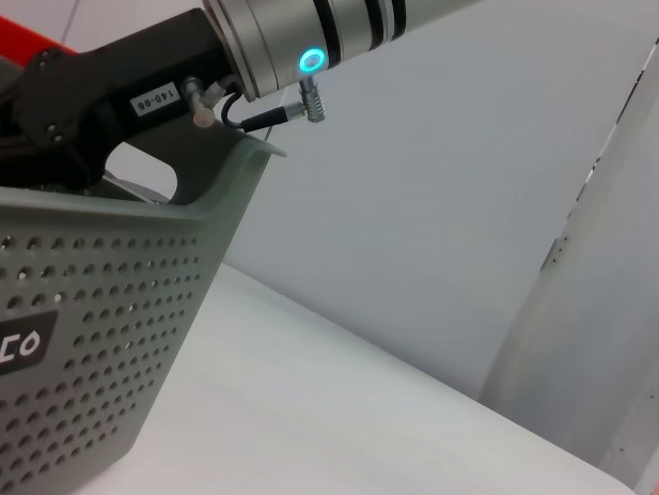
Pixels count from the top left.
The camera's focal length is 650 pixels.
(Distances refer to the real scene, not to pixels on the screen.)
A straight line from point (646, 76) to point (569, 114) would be 3.7 inches long.
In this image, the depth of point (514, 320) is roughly 32.3 inches.
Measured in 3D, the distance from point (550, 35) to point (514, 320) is 13.7 inches.
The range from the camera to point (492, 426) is 28.4 inches.
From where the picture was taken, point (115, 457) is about 13.4 inches away.
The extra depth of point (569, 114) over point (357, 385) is 5.3 inches.
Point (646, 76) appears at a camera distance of 30.3 inches.
